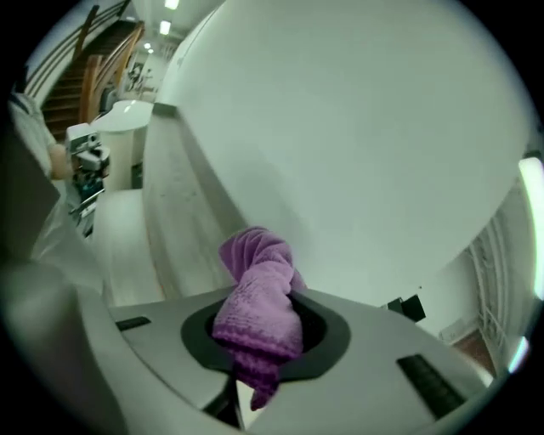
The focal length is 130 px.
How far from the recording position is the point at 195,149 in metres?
0.290

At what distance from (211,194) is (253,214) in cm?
10.9

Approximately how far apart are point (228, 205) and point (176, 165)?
0.613 ft

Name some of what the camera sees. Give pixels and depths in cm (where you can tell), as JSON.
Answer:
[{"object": "cloth", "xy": [259, 297]}, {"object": "top board", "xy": [173, 222], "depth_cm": 18.1}]

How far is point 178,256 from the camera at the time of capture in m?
0.155

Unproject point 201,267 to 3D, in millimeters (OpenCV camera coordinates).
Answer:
(-102, 74, 165)

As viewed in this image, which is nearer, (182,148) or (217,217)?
(217,217)

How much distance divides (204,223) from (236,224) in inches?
2.31

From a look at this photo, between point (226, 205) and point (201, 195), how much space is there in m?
0.071

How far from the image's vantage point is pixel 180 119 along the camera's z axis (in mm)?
377

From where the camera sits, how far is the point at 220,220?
23.3 centimetres

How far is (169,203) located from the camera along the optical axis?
196 mm

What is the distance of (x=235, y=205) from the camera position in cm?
22.3

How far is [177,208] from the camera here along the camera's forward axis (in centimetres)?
19.9

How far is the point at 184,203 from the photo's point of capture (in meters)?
0.214

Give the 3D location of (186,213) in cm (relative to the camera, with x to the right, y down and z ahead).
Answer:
(-15.2, -0.4, 20.4)
